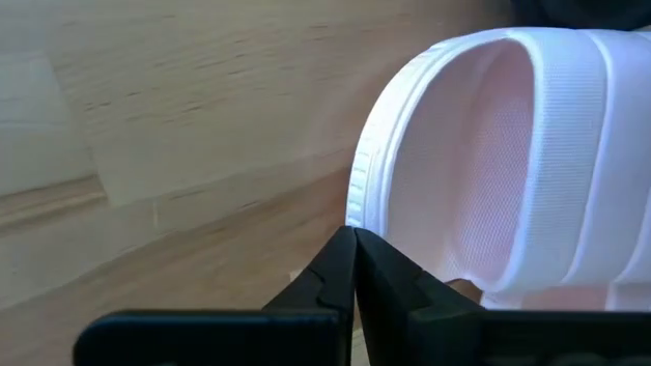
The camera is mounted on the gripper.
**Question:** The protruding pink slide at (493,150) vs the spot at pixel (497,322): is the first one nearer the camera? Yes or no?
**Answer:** no

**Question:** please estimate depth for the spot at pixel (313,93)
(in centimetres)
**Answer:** 11.6

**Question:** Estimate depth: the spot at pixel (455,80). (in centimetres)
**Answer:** 12.5

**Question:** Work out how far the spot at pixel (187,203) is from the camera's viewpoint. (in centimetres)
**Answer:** 10.9

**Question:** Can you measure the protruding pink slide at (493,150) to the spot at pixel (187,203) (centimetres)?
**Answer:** 11.9

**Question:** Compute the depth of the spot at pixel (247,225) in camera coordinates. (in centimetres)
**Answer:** 12.0

